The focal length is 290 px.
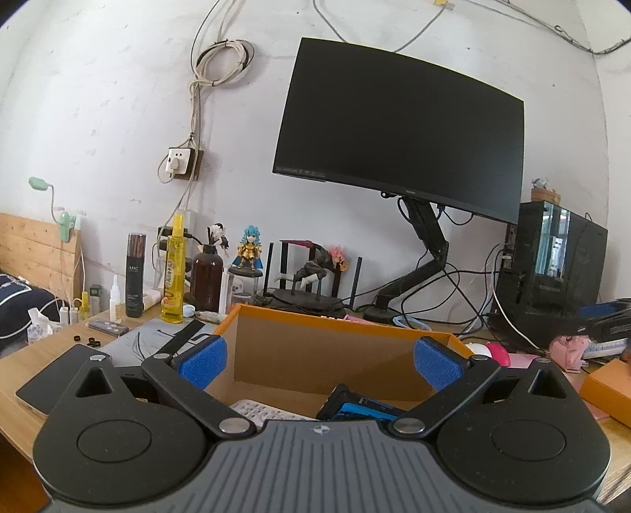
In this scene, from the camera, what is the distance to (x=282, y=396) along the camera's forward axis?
0.36m

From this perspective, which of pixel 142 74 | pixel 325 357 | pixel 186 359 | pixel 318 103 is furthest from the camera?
pixel 142 74

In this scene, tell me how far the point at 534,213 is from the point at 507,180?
8.20 inches

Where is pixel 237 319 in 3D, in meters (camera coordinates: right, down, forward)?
(-0.105, 0.060, 0.351)

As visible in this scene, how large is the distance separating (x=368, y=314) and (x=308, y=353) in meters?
0.46

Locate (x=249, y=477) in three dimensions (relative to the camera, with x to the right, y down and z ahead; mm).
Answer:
(-13, 38, 43)

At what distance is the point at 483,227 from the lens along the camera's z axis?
2.759 feet

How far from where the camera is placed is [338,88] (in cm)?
55.6

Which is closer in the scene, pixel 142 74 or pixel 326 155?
pixel 326 155

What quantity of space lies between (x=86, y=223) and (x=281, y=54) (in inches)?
38.04

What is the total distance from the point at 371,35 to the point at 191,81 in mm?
634

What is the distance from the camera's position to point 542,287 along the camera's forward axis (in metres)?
0.69

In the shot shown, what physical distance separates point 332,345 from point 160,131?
3.058 feet

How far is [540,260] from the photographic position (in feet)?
2.23

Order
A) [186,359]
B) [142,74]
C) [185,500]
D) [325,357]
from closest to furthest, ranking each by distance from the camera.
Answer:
[185,500]
[186,359]
[325,357]
[142,74]

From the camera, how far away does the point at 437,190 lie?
23.40 inches

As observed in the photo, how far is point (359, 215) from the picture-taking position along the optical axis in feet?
2.80

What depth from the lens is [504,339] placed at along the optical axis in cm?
75.1

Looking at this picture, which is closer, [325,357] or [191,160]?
[325,357]

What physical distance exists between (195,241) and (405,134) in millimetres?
668

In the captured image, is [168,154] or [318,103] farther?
[168,154]

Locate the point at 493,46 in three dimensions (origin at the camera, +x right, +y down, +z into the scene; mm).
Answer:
(658, -861, 741)

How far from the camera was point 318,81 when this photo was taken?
55.2 centimetres
